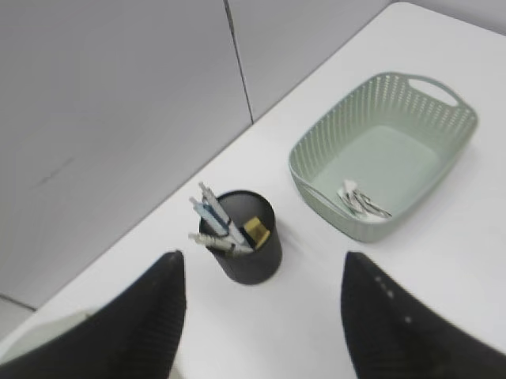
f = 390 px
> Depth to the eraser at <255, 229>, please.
around 42.7 cm
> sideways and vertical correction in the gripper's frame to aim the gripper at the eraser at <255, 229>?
left by 0.1 cm; down by 13.7 cm
